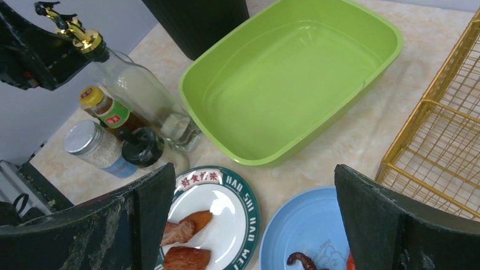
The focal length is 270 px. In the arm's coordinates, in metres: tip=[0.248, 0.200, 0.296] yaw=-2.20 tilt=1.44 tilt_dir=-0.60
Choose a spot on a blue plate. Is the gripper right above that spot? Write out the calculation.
Blue plate: at (305, 230)
Going straight down, the gripper lands at: (305, 250)
Offset right in the image ≈ 0.004 m
Offset up in the image ≈ 0.028 m
Image right, in the arm's axes = (cos(yaw), sin(yaw)) = (cos(-2.20), sin(-2.20)) = (-0.589, -0.808)
Image up, in the arm's axes = (-sin(yaw), cos(yaw)) = (0.808, -0.589)
Move = offset right * image right + offset up * image up = 0.004 * (-0.589, -0.808) + 0.028 * (0.808, -0.589) = (0.020, -0.020) m
Target = tip + move = (0.248, 0.200) + (0.020, -0.020) = (0.268, 0.180) m
Length of the move = sqrt(0.020^2 + (-0.020)^2) = 0.028 m
Lined up (within 0.02 m)? 0.028 >= 0.02, so no
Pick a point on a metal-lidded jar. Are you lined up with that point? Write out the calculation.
Metal-lidded jar: at (91, 143)
Going straight down, the gripper lands at: (305, 250)
Offset right in the image ≈ -0.290 m
Offset up in the image ≈ 0.137 m
Image right, in the arm's axes = (cos(yaw), sin(yaw)) = (cos(-2.20), sin(-2.20)) = (-0.589, -0.808)
Image up, in the arm's axes = (-sin(yaw), cos(yaw)) = (0.808, -0.589)
Move = offset right * image right + offset up * image up = -0.290 * (-0.589, -0.808) + 0.137 * (0.808, -0.589) = (0.282, 0.154) m
Target = tip + move = (0.248, 0.200) + (0.282, 0.154) = (0.530, 0.354) m
Length of the move = sqrt(0.282^2 + 0.154^2) = 0.321 m
Lined up (within 0.02 m)? 0.321 >= 0.02, so no
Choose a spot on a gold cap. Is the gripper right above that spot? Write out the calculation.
Gold cap: at (91, 95)
Going straight down, the gripper lands at: (305, 250)
Offset right in the image ≈ -0.267 m
Offset up in the image ≈ 0.187 m
Image right, in the arm's axes = (cos(yaw), sin(yaw)) = (cos(-2.20), sin(-2.20)) = (-0.589, -0.808)
Image up, in the arm's axes = (-sin(yaw), cos(yaw)) = (0.808, -0.589)
Move = offset right * image right + offset up * image up = -0.267 * (-0.589, -0.808) + 0.187 * (0.808, -0.589) = (0.308, 0.106) m
Target = tip + move = (0.248, 0.200) + (0.308, 0.106) = (0.556, 0.306) m
Length of the move = sqrt(0.308^2 + 0.106^2) = 0.326 m
Lined up (within 0.02 m)? 0.326 >= 0.02, so no
